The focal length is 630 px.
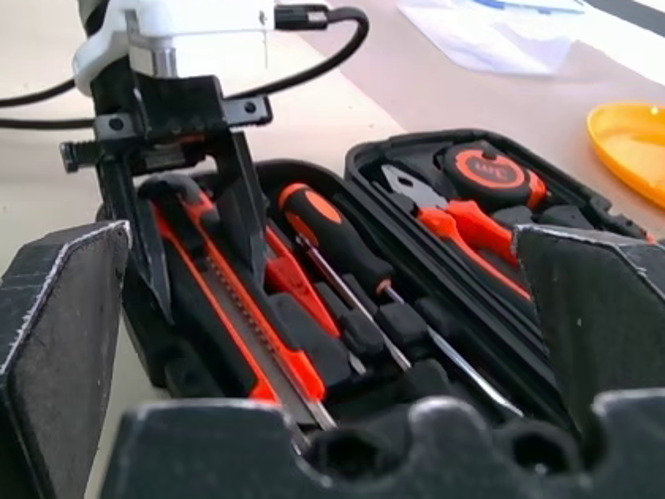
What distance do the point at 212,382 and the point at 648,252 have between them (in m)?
0.183

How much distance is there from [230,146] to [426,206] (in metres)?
0.132

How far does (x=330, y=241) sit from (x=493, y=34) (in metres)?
0.392

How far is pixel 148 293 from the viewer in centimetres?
25.4

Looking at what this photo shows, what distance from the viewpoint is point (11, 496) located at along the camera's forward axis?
0.061 m

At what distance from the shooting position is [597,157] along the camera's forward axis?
53.6 centimetres

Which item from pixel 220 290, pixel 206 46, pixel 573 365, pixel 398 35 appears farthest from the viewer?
pixel 398 35

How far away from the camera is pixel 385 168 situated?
15.70 inches

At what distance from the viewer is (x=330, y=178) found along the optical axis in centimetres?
36.1

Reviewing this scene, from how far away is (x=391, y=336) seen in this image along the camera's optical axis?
0.914 ft

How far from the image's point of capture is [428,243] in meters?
0.324

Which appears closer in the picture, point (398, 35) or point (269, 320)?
point (269, 320)

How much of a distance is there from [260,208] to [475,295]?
10.9cm

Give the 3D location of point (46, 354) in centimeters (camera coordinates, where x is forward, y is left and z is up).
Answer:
(6.4, 3.0, -1.1)

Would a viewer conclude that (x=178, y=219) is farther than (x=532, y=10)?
No

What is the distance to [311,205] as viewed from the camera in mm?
337

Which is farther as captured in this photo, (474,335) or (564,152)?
(564,152)

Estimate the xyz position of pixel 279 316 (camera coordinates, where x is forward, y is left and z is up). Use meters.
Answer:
(0.265, 0.023, -0.028)

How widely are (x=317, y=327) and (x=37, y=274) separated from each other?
20.6cm

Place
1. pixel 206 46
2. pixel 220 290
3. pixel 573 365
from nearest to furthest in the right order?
pixel 573 365 → pixel 206 46 → pixel 220 290

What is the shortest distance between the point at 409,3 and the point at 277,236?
502 millimetres

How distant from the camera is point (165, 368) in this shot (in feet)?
0.774

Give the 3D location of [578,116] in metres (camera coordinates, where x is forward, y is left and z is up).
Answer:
(0.607, -0.233, 0.127)
